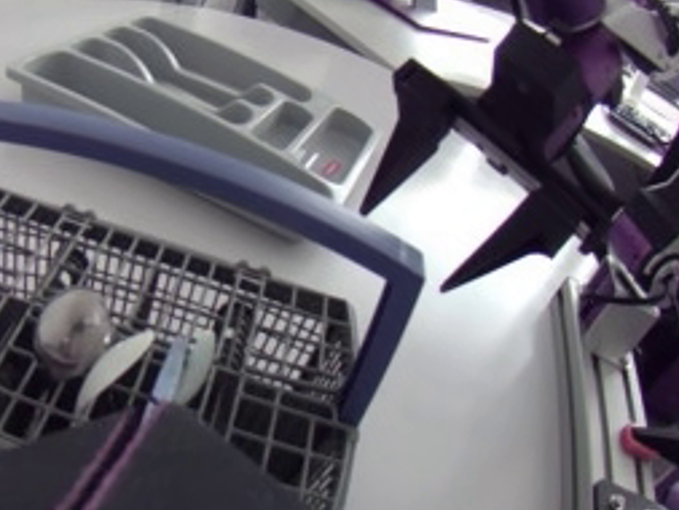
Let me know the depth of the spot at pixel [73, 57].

The depth is 0.590 m.

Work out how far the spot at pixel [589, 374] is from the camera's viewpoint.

Roughly 0.523 m.

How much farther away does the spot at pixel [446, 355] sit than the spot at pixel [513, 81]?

That's about 0.204 m.

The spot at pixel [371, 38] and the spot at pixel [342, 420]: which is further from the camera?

The spot at pixel [371, 38] is the more distant one.

